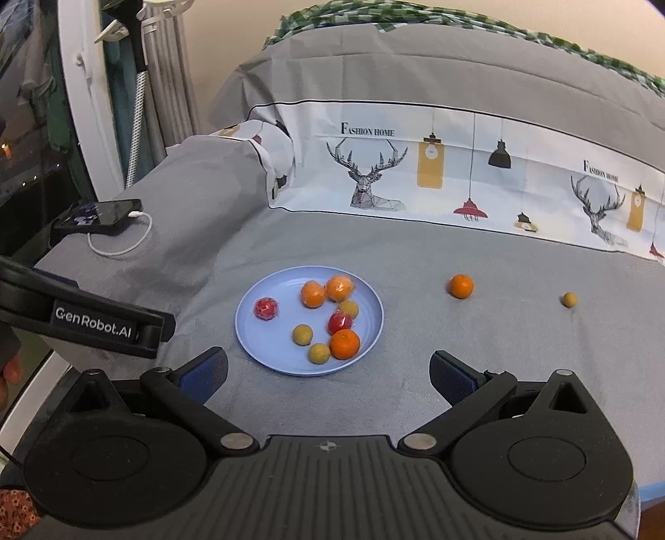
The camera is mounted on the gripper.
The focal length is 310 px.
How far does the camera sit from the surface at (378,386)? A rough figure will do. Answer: 0.35 meters
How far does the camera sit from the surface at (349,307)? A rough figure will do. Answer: 0.42 meters
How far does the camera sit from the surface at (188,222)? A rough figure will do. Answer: 0.42 meters
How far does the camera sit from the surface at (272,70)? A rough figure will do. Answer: 0.65 meters
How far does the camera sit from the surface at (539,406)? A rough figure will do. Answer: 0.06 meters
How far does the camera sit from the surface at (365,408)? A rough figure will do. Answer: 0.33 meters
